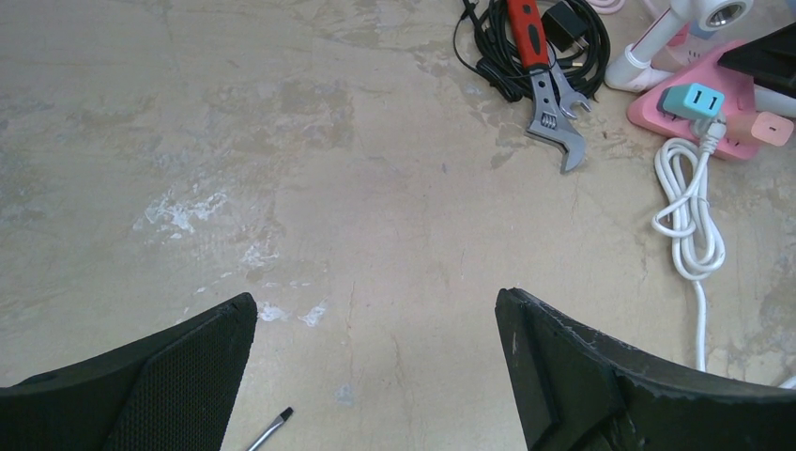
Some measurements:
* **the teal adapter at (693,100) span across:** 4 cm
